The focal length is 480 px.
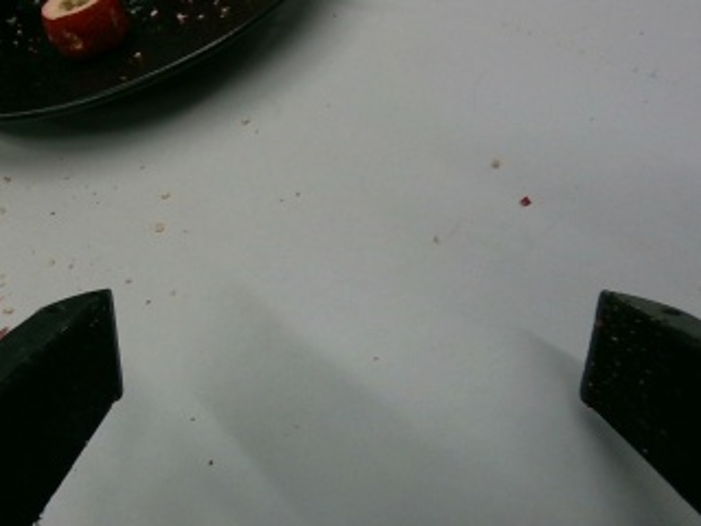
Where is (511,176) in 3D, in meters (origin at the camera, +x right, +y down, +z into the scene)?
(0.045, -0.024, 0.138)

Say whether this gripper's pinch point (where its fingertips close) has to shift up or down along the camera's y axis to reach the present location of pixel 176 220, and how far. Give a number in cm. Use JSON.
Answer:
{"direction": "up", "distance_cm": 2.0}

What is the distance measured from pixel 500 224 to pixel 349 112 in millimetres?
65

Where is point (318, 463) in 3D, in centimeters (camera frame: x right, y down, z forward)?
(-0.7, 4.3, 10.3)

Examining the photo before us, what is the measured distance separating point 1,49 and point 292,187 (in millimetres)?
162

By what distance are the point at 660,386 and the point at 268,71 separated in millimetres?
160

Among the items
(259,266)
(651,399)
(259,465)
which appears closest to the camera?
(651,399)

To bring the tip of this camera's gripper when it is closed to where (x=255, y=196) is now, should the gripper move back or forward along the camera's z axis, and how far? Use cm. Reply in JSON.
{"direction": "forward", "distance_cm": 3.4}

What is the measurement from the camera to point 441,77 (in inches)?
6.49

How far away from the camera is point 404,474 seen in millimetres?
100

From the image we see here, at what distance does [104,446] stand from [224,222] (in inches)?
2.70

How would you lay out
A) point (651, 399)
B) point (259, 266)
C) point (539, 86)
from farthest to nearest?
point (539, 86)
point (259, 266)
point (651, 399)

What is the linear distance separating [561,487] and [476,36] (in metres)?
0.147

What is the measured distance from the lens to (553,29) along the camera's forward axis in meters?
0.170

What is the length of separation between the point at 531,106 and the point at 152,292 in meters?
0.127

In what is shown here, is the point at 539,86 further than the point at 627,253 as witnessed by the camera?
Yes

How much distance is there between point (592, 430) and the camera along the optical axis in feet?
0.331

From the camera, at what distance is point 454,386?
0.356ft

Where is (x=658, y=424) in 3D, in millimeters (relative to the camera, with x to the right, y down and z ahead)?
(44, 23, 73)

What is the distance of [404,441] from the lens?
10.3cm

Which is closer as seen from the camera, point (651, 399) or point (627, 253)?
point (651, 399)

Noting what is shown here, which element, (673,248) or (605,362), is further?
(673,248)

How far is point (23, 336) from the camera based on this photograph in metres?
0.065

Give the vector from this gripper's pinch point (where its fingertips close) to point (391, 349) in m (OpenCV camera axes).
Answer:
(0.011, 0.014, 0.002)

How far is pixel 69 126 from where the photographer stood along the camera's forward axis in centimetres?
17.9

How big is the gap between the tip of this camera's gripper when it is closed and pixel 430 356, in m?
0.025

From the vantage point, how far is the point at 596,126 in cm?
14.4
